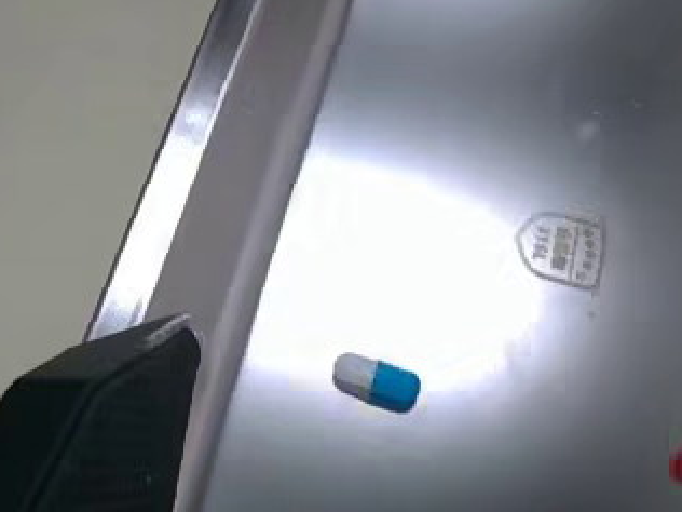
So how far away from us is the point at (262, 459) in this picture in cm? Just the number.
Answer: 19.1
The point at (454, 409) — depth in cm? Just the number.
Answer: 19.8
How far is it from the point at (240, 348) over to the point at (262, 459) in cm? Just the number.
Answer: 2.7
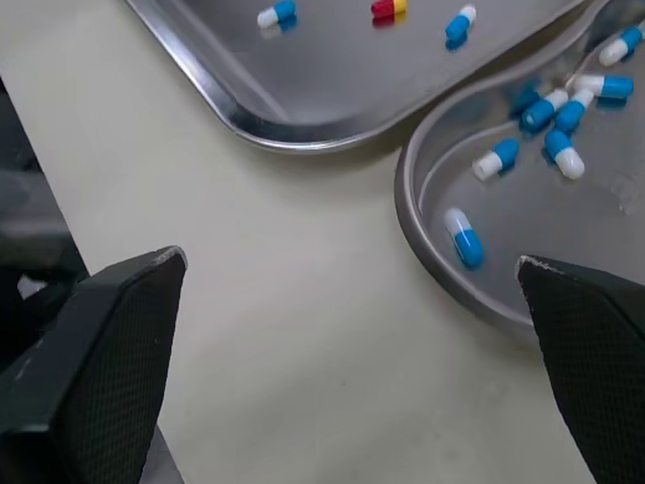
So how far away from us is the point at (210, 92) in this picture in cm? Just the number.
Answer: 19.4
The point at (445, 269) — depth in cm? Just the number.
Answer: 14.1
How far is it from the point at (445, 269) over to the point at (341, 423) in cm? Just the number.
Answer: 5.7
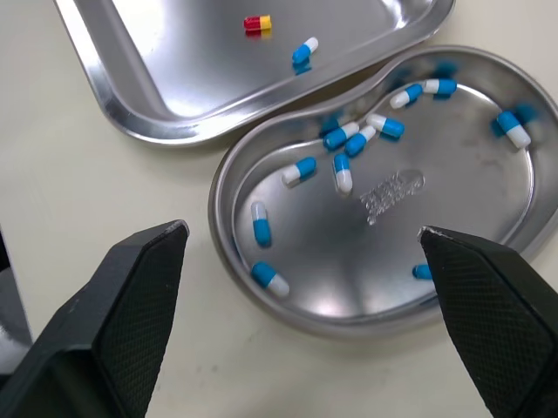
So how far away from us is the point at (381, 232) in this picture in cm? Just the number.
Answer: 17.1
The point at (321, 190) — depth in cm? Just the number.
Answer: 17.9
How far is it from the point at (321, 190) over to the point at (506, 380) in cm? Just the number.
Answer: 12.3
